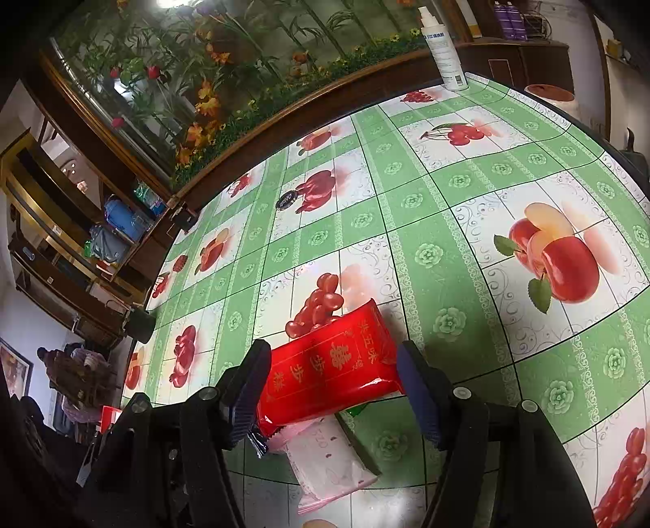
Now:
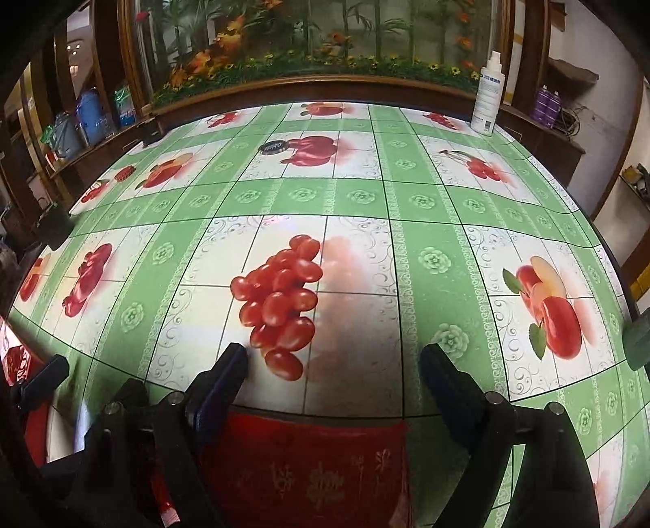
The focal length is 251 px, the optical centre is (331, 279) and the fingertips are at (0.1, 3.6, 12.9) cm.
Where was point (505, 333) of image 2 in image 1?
[502, 299]
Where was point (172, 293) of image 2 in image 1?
[249, 347]
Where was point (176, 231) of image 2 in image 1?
[238, 301]
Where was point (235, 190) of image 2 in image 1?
[269, 252]
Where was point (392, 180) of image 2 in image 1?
[384, 192]
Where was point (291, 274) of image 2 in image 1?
[322, 308]
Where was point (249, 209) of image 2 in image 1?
[284, 266]
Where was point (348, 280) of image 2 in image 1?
[363, 299]
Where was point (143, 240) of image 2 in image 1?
[217, 315]
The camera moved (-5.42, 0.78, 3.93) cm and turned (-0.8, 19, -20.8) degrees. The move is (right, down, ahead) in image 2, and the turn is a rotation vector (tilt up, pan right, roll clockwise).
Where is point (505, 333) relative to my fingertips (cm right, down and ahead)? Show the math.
Match in image 1: (502, 299)
Lens distortion: too large to triangulate
Estimated depth ≈ 12.1 cm
Right of the camera ≈ 10.4 cm
Down from the camera ≈ 3.2 cm
From the fingertips = (right, down, depth) - fingertips = (10.4, 3.2, 12.1) - (0.1, 3.6, 12.9) = (10.3, -0.4, -0.8) cm
Between the fingers? no
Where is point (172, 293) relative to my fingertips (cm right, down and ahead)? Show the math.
Match in image 1: (249, 347)
Lens distortion: too large to triangulate
Estimated depth ≈ 14.4 cm
Right of the camera ≈ -10.7 cm
Down from the camera ≈ 0.9 cm
From the fingertips = (right, down, depth) - fingertips = (-10.7, 0.9, 14.4) - (0.1, 3.6, 12.9) = (-10.8, -2.7, 1.5) cm
Between the fingers? no
